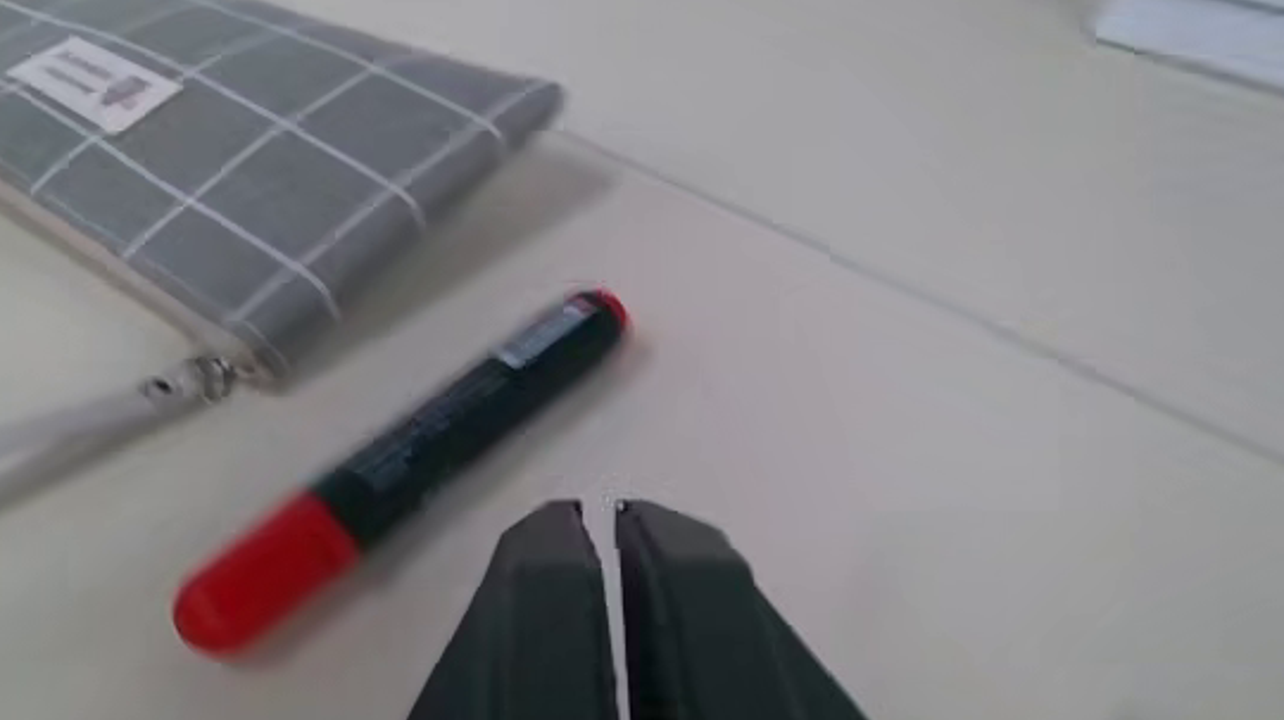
Looking at the small white label at (79,74) and the marker, what sits nearer the lens is the marker.
The width across the marker works out to 1.7 cm.
In the real scene, the small white label at (79,74) and the marker at (312,542) are separated by 18.6 cm, point to point.
